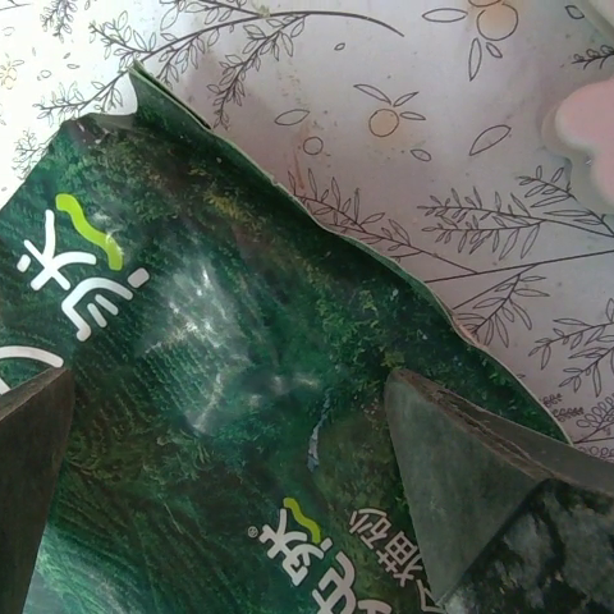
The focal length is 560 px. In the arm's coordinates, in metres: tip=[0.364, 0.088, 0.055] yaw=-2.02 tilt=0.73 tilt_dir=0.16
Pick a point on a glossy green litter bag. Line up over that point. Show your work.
Glossy green litter bag: pixel (232, 325)
Going straight down, the gripper lands at: (228, 381)
Offset right in the picture ≈ 0.002 m
Offset up in the picture ≈ 0.018 m
Picture right, in the arm's axes = (cos(yaw), sin(yaw)) = (cos(-2.02), sin(-2.02)) = (-0.434, -0.901)
Picture up, in the arm's axes = (-sin(yaw), cos(yaw)) = (0.901, -0.434)
Move = offset right × picture right + offset up × picture up = 0.002 × (-0.434, -0.901) + 0.018 × (0.901, -0.434) = (0.015, -0.010) m
Goal = tip + move = (0.364, 0.088) + (0.015, -0.010) = (0.379, 0.078) m
Length of the move = √(0.015² + (-0.010)²) = 0.018 m
Lined up to begin with (within 0.02 m)? 0.018 < 0.02, so yes
